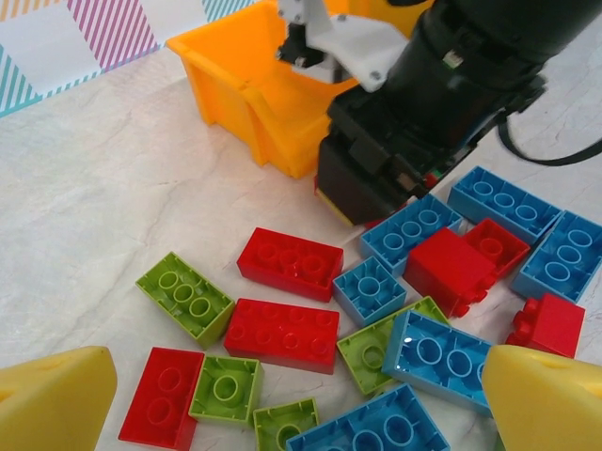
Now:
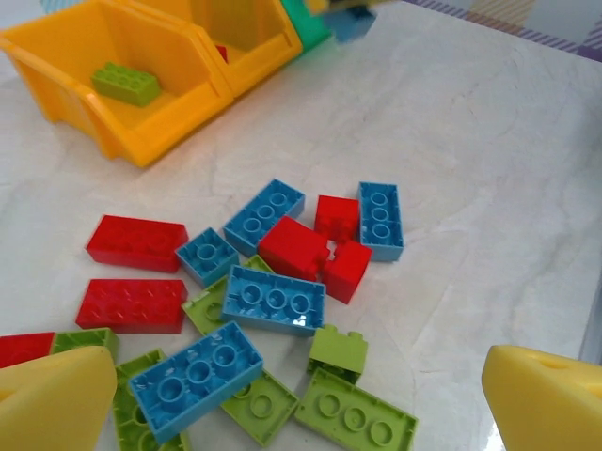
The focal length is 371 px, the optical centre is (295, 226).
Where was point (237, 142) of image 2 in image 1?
hidden
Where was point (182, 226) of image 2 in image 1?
[341, 251]
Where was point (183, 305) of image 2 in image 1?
[339, 344]
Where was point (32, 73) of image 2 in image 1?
[200, 76]
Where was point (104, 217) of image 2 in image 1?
[256, 229]
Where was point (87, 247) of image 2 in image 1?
[237, 261]
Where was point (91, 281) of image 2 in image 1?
[240, 300]
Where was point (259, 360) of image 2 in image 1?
[444, 446]
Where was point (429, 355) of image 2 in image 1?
out of view
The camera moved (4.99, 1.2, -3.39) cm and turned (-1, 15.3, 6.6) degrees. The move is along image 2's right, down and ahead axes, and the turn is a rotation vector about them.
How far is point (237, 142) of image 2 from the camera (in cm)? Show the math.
In image 1: hidden, so can't triangulate
Depth by eye ~ 36.5 cm
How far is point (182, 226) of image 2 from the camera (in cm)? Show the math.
In image 1: (341, 251)
Lens distortion: small
Without the rotation = (341, 251) rotated by (1, -15.3, -6.6) degrees = (244, 245)
Parallax in x = 244 - 182 = 62 px
Pixels from centre = 244 - 295 = -51 px
Depth = (focal length * move right - pixels from centre * move ahead) / parallax = (371 * 4.99 - (-51) * (-3.39)) / 62 = (1851.29 - 172.89) / 62 = 1678.4 / 62 = 27.1 cm
